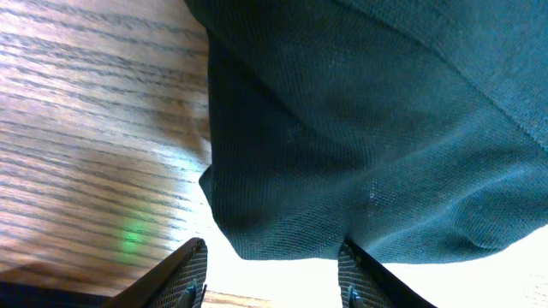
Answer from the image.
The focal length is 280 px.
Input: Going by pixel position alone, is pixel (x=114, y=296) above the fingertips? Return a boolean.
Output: False.
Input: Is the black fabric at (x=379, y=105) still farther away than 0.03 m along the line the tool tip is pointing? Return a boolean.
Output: False
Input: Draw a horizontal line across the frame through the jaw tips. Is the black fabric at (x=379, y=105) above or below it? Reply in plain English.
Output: The black fabric at (x=379, y=105) appears above the jaw tips in the frame.
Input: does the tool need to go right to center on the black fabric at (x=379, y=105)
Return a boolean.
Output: True
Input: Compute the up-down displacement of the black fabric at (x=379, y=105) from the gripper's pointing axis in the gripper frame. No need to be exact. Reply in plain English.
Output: You need 0.05 m up.
